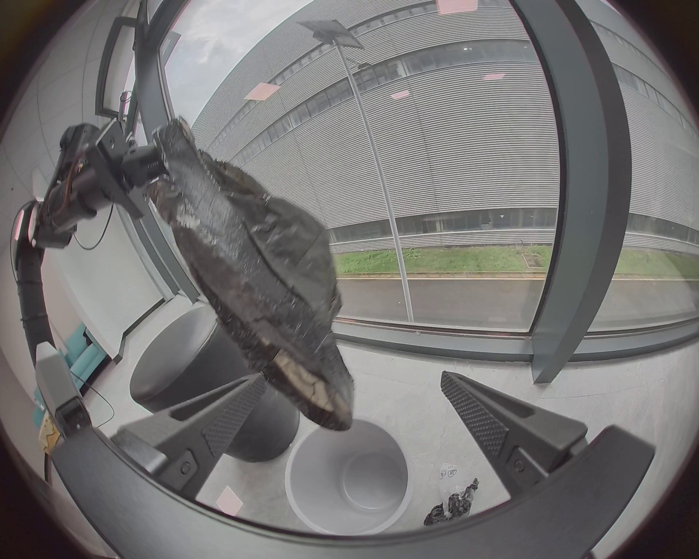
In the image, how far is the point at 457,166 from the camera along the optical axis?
360 millimetres

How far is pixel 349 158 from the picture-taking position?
1.530 ft

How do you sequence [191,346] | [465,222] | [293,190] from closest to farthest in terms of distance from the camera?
1. [191,346]
2. [465,222]
3. [293,190]

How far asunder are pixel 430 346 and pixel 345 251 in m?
0.44

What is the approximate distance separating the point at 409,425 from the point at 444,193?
0.63 metres

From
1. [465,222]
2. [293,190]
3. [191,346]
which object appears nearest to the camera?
[191,346]

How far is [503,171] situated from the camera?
31.3cm

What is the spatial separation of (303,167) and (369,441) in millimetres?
778

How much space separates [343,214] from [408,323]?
18.18 inches

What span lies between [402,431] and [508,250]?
1.877 ft

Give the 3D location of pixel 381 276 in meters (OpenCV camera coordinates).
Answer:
(0.110, -0.017, 0.653)

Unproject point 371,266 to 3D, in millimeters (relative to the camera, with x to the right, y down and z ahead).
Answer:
(77, -50, 649)

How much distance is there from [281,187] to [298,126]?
0.23m

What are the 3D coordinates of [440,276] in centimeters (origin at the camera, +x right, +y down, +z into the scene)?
(28.2, -1.6, 55.0)

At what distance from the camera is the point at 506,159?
0.965ft

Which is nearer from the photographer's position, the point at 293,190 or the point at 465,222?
the point at 465,222

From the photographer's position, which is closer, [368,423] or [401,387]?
[368,423]

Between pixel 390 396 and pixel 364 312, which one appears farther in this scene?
pixel 364 312

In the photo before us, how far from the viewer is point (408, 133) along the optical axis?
364 mm

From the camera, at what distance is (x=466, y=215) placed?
1.363 feet

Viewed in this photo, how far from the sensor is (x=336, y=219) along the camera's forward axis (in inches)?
23.81

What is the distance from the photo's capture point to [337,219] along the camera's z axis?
1.986 feet

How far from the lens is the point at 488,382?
445mm
